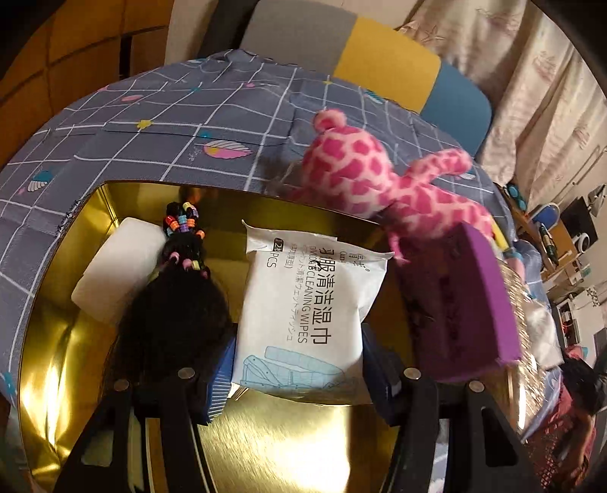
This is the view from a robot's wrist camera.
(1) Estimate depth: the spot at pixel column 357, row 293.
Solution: That's 0.108 meters.
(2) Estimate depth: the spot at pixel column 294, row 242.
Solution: That's 0.124 meters.
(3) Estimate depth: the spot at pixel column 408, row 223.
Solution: That's 0.209 meters.
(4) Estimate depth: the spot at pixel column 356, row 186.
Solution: That's 0.193 meters.
